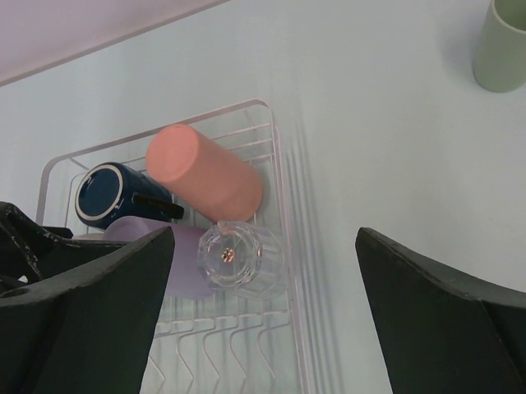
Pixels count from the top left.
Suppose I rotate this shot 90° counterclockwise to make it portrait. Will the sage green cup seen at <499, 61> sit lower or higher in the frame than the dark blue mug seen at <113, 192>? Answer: higher
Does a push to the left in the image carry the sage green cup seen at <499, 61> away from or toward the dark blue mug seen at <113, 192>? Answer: toward
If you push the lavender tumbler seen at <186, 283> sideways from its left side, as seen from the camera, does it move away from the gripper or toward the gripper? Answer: toward the gripper
